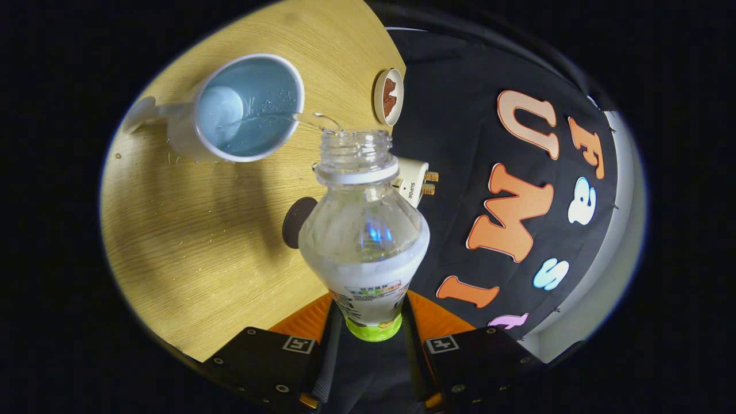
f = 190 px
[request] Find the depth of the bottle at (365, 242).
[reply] 7.3 centimetres
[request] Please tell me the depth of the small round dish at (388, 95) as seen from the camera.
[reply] 43.3 centimetres
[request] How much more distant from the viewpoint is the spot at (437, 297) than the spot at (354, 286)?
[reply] 62.1 centimetres
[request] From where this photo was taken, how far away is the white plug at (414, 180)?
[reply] 38.0 centimetres
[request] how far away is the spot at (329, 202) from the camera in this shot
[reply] 7.7 centimetres
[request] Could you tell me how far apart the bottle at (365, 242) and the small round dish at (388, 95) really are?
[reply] 53.9 centimetres
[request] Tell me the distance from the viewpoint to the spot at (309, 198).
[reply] 33.2 centimetres
